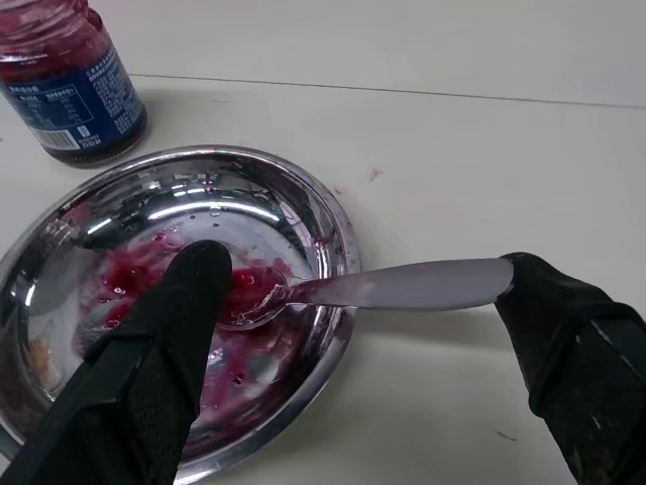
Depth-wise, point 536,150 or point 30,292: which comes first? Answer: Point 30,292 is closer.
Depth-wise, point 299,85 or point 82,258: which comes first? Answer: Point 82,258 is closer.
Please report the distance between the lens and point 86,238. Answer: Roughly 18.6 cm.
does point 28,233 sit further than 8.9 cm away from the lens
Return a boolean. Answer: true
depth of point 37,228 Answer: Its depth is about 17.7 cm.
How far off is point 30,292 from point 37,228? Answer: Close to 2.9 cm.
